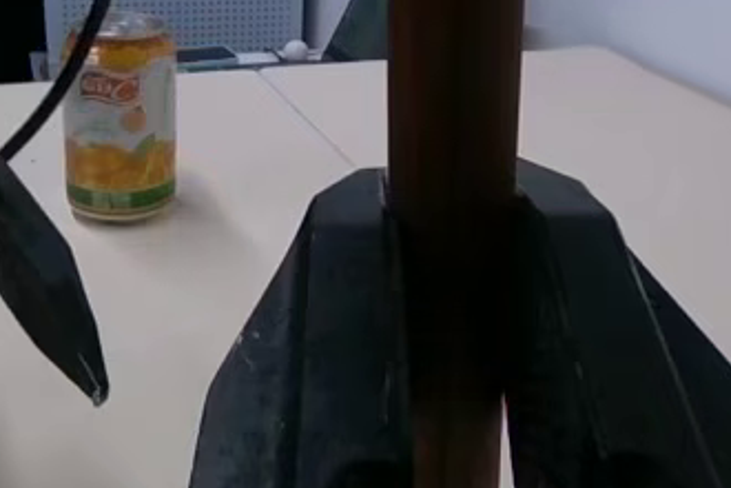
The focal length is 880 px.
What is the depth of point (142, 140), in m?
0.480
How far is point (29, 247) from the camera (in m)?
0.210
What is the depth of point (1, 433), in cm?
32.4
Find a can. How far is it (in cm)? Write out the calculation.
Position in the image: (120, 107)
Edge pixels: (120, 14), (120, 220)
Size in pixels = 220 - 14 = 206 px
Physical size ≈ 11.3 cm
Distance from the camera = focal length · physical size / size in pixels = 880 · 11.3 / 206 = 48.3 cm
